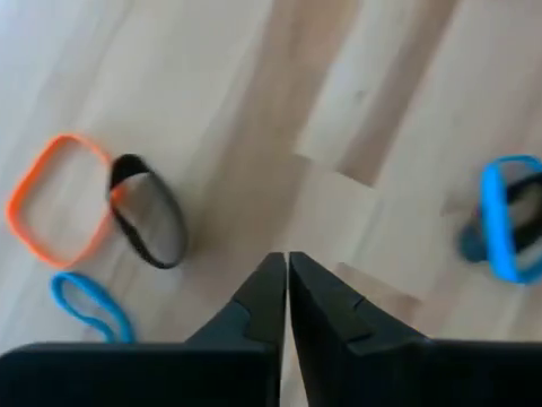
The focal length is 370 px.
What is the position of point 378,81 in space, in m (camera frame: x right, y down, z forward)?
(0.054, -0.061, 0.185)

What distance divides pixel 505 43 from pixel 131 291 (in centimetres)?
22.4

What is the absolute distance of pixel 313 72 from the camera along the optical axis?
18.5 cm

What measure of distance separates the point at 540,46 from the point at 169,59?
18.6cm

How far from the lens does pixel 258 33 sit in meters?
0.19

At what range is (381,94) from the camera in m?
0.18

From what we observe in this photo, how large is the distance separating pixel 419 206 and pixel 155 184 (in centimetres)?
13.1

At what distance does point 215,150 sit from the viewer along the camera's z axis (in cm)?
18.3

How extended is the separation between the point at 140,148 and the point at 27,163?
6.0 centimetres

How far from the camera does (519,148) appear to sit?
18.3cm

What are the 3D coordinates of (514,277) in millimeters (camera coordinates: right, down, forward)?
(104, 32, 159)

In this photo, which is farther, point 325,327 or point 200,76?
point 200,76

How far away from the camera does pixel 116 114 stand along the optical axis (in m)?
0.18

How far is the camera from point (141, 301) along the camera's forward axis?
0.18 m

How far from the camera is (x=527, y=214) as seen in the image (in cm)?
18.1
